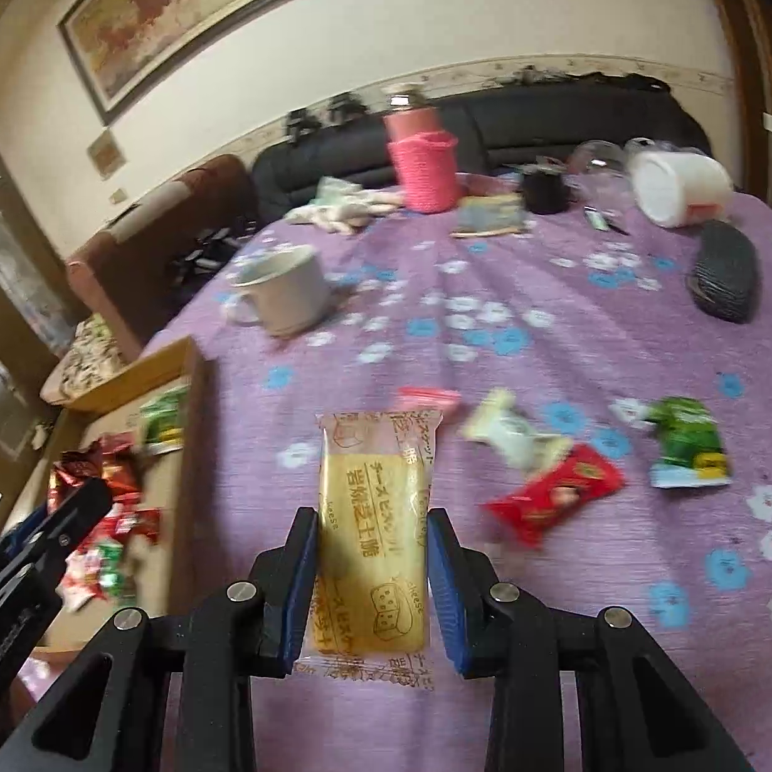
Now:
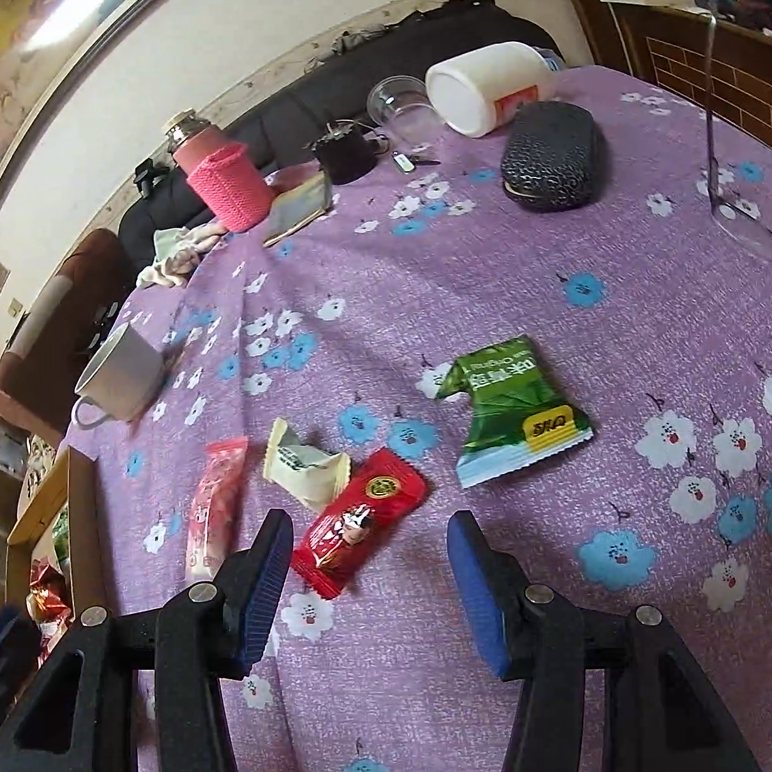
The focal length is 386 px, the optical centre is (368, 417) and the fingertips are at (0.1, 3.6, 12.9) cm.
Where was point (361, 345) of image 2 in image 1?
[563, 358]
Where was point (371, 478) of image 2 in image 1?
[577, 462]
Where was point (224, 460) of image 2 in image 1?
[430, 405]
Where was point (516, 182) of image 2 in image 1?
[702, 285]
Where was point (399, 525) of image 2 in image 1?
[592, 505]
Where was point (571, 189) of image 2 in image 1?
[736, 306]
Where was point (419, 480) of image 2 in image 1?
[616, 475]
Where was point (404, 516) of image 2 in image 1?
[599, 498]
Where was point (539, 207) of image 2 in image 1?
[709, 310]
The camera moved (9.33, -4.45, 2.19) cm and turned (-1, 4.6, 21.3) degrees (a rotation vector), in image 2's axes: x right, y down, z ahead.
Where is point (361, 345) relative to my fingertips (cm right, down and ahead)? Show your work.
In image 1: (563, 358)
Lens distortion: too large to triangulate
Depth: about 21.6 cm
Right of the camera = (x - centre x) * depth / focal length = (361 - 368) * 21.6 / 386 = -0.4 cm
Down from the camera = (y - centre y) * depth / focal length = (345 - 417) * 21.6 / 386 = -4.0 cm
From the fingertips = (right, down, depth) - fingertips = (-0.4, -4.0, 21.6) - (0.1, 3.6, 12.9) = (-0.5, -7.6, 8.7) cm
Between the fingers? no
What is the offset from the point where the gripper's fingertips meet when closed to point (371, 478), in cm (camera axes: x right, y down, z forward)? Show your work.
In image 1: (577, 462)
Lens distortion: too large to triangulate
Depth: about 16.2 cm
Right of the camera = (x - centre x) * depth / focal length = (371 - 368) * 16.2 / 386 = 0.1 cm
Down from the camera = (y - centre y) * depth / focal length = (478 - 417) * 16.2 / 386 = 2.6 cm
From the fingertips = (right, down, depth) - fingertips = (0.1, 2.6, 16.2) - (0.1, 3.6, 12.9) = (0.0, -1.0, 3.3) cm
Between the fingers? no
